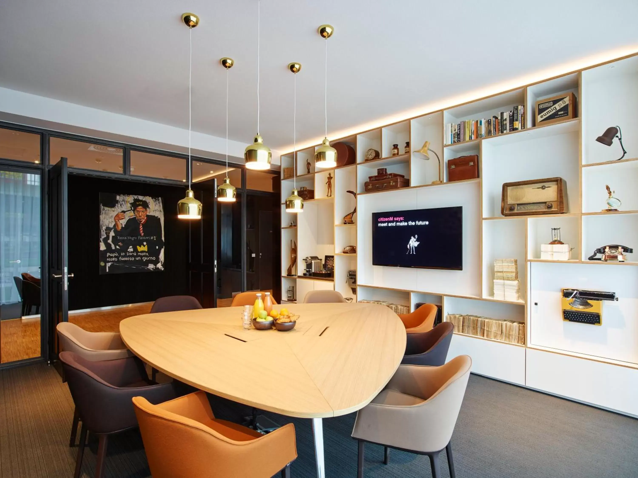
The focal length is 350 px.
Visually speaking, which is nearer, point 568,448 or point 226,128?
point 568,448

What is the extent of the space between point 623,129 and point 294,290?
4953mm

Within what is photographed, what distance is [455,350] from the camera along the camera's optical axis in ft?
13.7

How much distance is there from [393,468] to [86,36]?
4.01 metres

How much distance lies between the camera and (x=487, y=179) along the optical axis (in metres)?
4.08

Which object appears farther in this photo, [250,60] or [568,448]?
[250,60]

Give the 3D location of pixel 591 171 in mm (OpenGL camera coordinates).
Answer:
(2665, 656, -3409)

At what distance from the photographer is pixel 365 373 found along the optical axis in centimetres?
183

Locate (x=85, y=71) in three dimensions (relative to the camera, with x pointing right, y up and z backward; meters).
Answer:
(-2.30, 1.65, -3.44)

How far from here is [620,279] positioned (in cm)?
327

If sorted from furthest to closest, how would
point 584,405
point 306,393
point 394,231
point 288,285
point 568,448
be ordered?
point 288,285
point 394,231
point 584,405
point 568,448
point 306,393

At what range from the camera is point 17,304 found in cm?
426

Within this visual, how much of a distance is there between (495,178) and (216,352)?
3.66 metres

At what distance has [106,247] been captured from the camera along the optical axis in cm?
733

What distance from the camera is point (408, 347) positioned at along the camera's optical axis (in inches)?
117

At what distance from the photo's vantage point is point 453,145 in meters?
4.23

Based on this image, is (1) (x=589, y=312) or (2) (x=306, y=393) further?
(1) (x=589, y=312)

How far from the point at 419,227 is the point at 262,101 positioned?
8.37 ft

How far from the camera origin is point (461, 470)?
228 centimetres

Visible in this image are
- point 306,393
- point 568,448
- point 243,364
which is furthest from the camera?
point 568,448

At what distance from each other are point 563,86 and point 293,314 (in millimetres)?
3586

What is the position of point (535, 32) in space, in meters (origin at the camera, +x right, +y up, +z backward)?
(1.76, 1.68, -2.83)

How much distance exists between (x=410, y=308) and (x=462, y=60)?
2.96 m
